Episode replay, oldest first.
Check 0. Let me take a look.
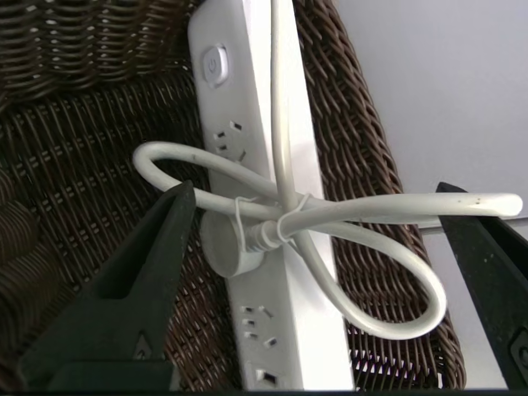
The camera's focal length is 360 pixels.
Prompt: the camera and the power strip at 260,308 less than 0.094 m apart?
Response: No

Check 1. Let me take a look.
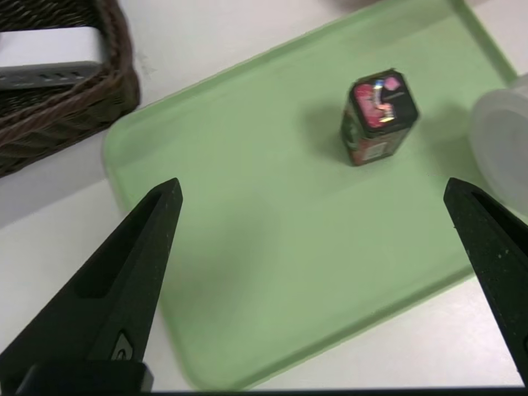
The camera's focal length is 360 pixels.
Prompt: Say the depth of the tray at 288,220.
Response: 0.321 m

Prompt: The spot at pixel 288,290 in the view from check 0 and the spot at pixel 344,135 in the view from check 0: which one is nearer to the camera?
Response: The spot at pixel 288,290 in the view from check 0

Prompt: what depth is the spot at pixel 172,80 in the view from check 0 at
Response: 0.225 m

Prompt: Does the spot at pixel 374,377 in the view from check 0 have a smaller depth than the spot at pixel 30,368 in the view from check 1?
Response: No

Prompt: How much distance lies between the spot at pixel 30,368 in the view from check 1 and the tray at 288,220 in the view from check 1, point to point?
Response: 0.267 m

